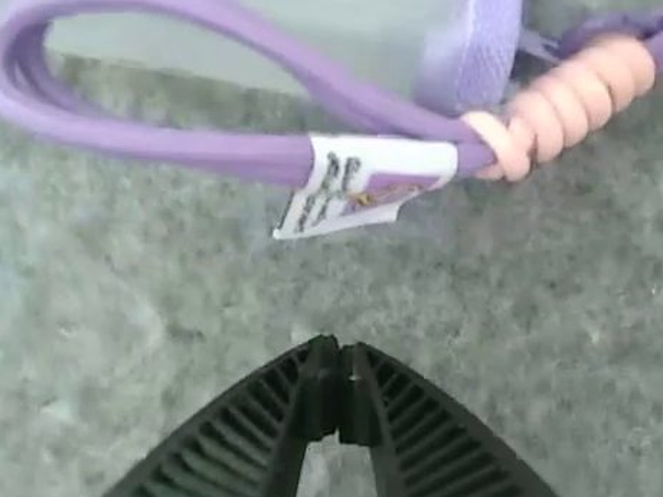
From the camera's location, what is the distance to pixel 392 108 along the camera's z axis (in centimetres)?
12.2

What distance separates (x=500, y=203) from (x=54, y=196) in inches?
3.86

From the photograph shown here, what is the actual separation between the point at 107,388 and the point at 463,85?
0.098 metres

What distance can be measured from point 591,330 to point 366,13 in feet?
0.287

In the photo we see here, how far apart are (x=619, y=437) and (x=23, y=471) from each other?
122 mm

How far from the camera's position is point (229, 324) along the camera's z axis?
0.461 feet

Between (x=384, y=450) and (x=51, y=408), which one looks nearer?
(x=384, y=450)

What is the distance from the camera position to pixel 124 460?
0.449 feet

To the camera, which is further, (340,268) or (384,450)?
(340,268)

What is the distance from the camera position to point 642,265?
0.137 metres

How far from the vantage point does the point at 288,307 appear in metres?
0.140

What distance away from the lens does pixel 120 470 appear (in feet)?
0.448

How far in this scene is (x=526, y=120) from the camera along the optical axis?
12.9cm

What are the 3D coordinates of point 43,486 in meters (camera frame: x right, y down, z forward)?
(-0.058, 0.048, 0.137)

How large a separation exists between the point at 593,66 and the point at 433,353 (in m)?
0.070

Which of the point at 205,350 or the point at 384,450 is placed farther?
the point at 205,350

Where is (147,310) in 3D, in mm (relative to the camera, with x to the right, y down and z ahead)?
(-39, 13, 142)

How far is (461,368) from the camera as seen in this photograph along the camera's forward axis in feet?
0.445

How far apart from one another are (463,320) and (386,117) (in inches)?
1.83

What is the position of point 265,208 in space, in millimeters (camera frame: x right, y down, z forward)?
(-14, -9, 145)

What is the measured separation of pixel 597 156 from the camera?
141mm
